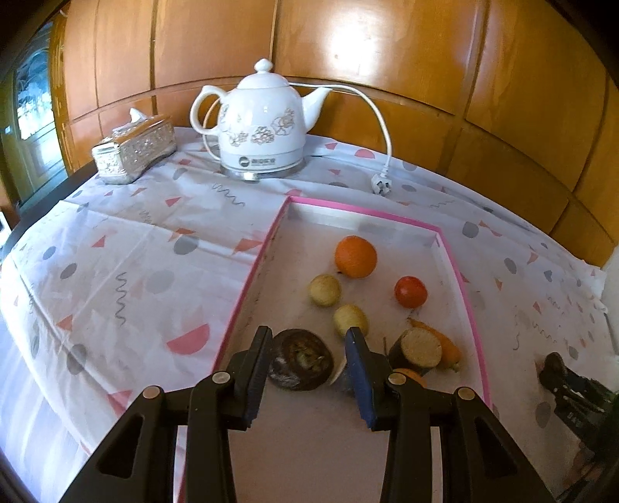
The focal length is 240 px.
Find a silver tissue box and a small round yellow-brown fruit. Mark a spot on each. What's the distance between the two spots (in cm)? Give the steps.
Silver tissue box: pixel (142, 142), depth: about 33.2 cm
Small round yellow-brown fruit: pixel (325, 290), depth: about 18.4 cm
Offset across the image: about 42.8 cm
Depth offset = 33.2 - 18.4 = 14.8 cm
Straight-line distance = sqrt(offset across the image^2 + depth offset^2) = sqrt(42.8^2 + 14.8^2) = 45.3 cm
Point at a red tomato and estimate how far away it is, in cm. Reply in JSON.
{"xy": [411, 294], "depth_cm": 18.8}
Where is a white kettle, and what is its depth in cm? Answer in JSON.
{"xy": [265, 119], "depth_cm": 28.4}
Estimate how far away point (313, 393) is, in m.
0.144
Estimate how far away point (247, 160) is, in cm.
32.7
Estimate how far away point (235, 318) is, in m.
0.150
